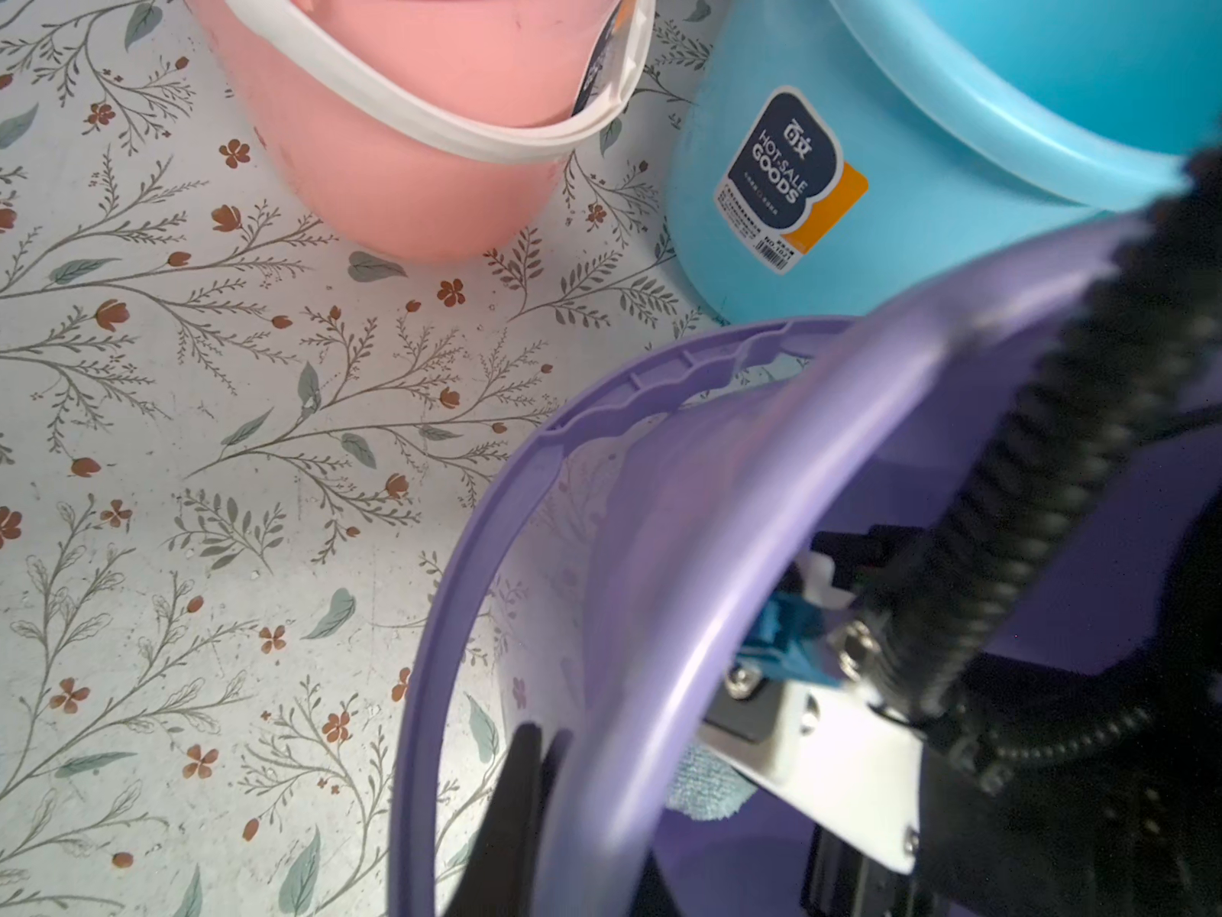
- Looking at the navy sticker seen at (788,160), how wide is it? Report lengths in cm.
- 4.4 cm.
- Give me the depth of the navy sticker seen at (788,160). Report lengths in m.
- 0.209 m.
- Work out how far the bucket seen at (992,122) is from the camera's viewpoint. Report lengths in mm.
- 150 mm.
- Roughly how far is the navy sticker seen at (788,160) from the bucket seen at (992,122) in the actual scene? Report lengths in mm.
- 71 mm.
